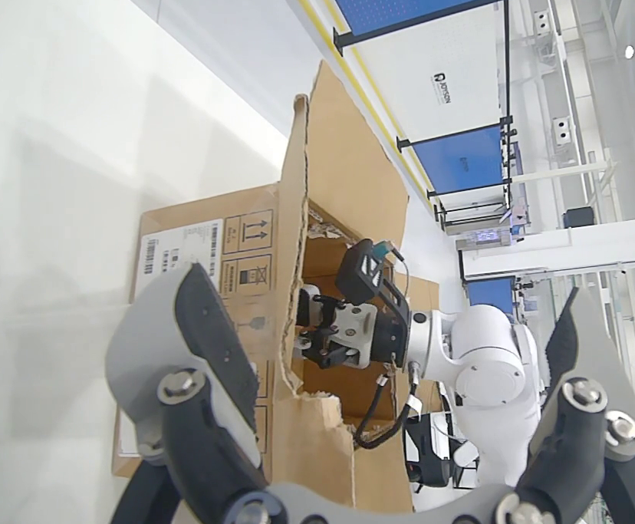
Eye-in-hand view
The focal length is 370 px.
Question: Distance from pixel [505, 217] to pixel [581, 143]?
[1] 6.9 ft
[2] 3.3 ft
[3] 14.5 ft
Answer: 1

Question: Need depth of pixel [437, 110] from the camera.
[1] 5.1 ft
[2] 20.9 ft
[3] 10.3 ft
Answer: 3

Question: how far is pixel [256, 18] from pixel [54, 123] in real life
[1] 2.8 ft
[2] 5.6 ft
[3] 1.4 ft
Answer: 2

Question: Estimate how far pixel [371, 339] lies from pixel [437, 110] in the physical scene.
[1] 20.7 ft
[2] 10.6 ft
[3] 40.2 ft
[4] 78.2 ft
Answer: 2

